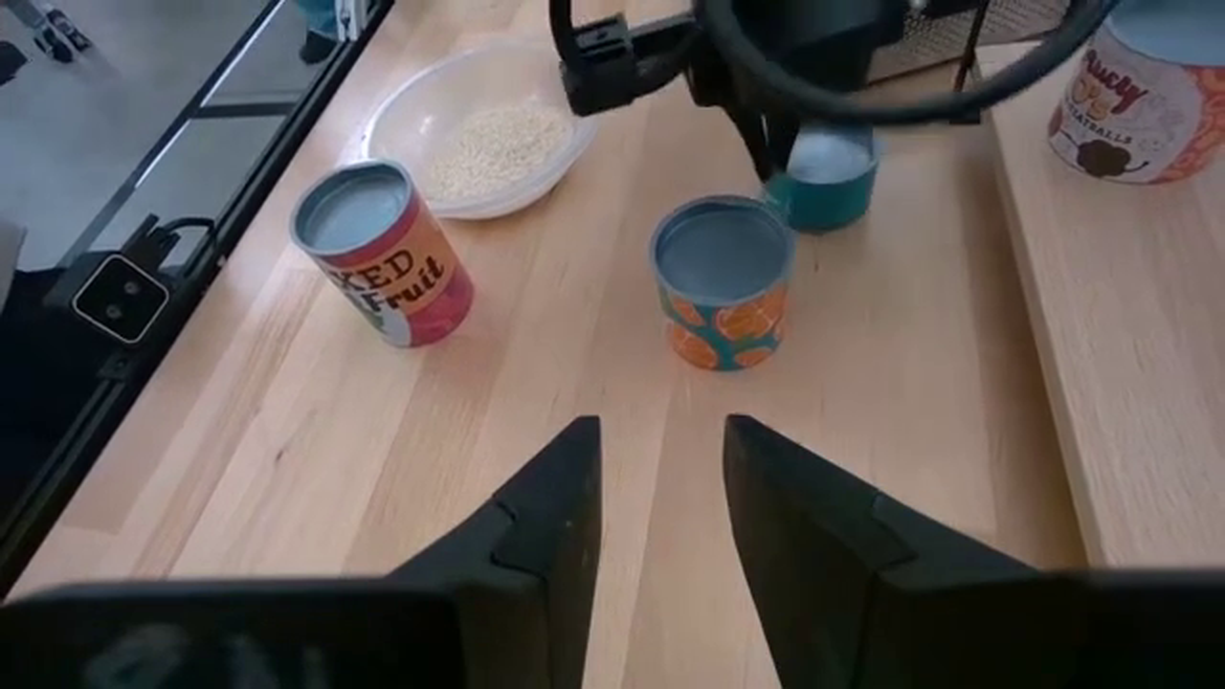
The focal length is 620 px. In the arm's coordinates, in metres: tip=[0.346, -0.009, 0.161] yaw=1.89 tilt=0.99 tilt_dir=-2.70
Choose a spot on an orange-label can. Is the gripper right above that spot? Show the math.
Orange-label can: at (722, 278)
Where the gripper would land: (720, 634)
Offset right in the image ≈ 0.017 m
Offset up in the image ≈ 0.135 m
Image right, in the arm's axes = (cos(yaw), sin(yaw)) = (cos(1.89), sin(1.89)) = (-0.314, 0.949)
Image up, in the arm's axes = (-sin(yaw), cos(yaw)) = (-0.949, -0.314)
Move = offset right × image right + offset up × image up = 0.017 × (-0.314, 0.949) + 0.135 × (-0.949, -0.314) = (-0.133, -0.026) m
New position = tip + move = (0.346, -0.009) + (-0.133, -0.026) = (0.213, -0.035) m
Length of the move = √((-0.133)² + (-0.026)²) = 0.136 m
Lined up (within 0.02 m)? 0.136 ≥ 0.02, so no
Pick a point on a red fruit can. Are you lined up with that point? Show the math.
Red fruit can: at (383, 249)
Where the gripper would land: (720, 634)
Offset right in the image ≈ -0.139 m
Offset up in the image ≈ 0.160 m
Image right, in the arm's axes = (cos(yaw), sin(yaw)) = (cos(1.89), sin(1.89)) = (-0.314, 0.949)
Image up, in the arm's axes = (-sin(yaw), cos(yaw)) = (-0.949, -0.314)
Move = offset right × image right + offset up × image up = -0.139 × (-0.314, 0.949) + 0.160 × (-0.949, -0.314) = (-0.108, -0.182) m
New position = tip + move = (0.346, -0.009) + (-0.108, -0.182) = (0.238, -0.191) m
Length of the move = √((-0.108)² + (-0.182)²) = 0.212 m
Lined up (within 0.02 m)? 0.212 ≥ 0.02, so no
